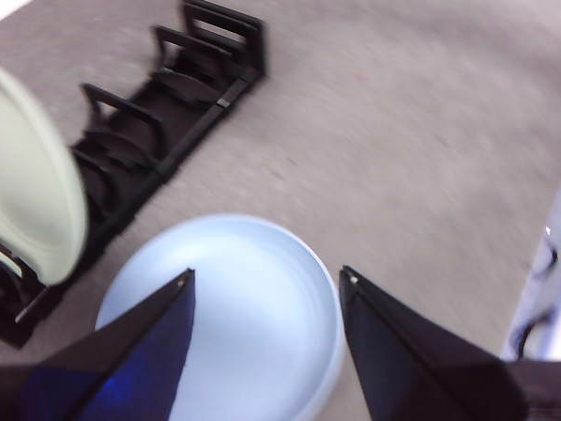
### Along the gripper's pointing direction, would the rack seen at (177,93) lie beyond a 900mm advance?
Nope.

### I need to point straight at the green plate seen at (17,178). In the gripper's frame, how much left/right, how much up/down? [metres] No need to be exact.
It's 0.22m to the left and 0.04m down.

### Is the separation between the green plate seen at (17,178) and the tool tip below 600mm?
Yep.

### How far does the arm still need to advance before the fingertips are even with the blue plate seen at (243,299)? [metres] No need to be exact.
About 0.21m.

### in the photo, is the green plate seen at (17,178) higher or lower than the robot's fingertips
In the photo, the green plate seen at (17,178) appears higher than the robot's fingertips.

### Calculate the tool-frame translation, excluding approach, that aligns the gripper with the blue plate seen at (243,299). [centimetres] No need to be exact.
Go 2cm to the left and 15cm down.

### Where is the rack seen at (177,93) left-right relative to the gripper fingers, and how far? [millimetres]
Looks like 109mm to the left.

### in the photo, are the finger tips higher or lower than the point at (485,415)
In the photo, the finger tips appear higher than the point at (485,415).

